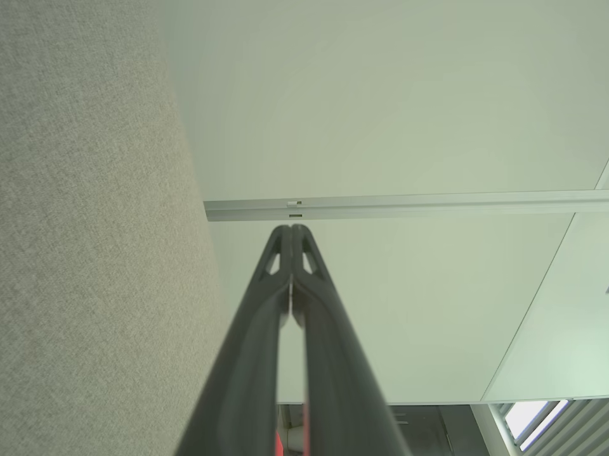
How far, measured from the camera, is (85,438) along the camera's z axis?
7.47 inches

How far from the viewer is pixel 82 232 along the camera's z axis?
7.30 inches

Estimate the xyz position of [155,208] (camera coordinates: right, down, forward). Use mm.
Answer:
(-140, -19, 279)

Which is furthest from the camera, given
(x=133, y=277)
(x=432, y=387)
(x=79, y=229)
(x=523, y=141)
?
(x=432, y=387)

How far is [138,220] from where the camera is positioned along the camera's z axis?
0.818 ft

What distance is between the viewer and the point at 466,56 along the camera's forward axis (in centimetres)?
59.5

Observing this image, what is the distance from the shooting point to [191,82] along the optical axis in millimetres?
620

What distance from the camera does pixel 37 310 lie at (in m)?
0.154

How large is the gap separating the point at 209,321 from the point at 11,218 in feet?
1.065

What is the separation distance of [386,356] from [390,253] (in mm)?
449

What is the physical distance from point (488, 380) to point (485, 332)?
0.876 ft

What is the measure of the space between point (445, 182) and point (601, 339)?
0.794 m

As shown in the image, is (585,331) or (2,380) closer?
(2,380)

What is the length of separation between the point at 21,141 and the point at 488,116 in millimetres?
759

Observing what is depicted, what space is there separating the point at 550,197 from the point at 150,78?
34.26 inches

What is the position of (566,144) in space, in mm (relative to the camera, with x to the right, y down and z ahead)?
(564, -180, 685)

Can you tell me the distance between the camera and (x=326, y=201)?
773 mm

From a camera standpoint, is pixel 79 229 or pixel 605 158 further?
pixel 605 158

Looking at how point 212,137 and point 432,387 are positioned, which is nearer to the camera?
point 212,137

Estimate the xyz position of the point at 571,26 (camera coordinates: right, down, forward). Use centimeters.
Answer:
(48.8, -36.8, 56.2)

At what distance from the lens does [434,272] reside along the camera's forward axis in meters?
0.887

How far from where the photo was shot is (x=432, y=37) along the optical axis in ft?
1.894

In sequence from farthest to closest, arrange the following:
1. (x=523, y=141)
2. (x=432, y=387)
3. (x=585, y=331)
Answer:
1. (x=432, y=387)
2. (x=585, y=331)
3. (x=523, y=141)
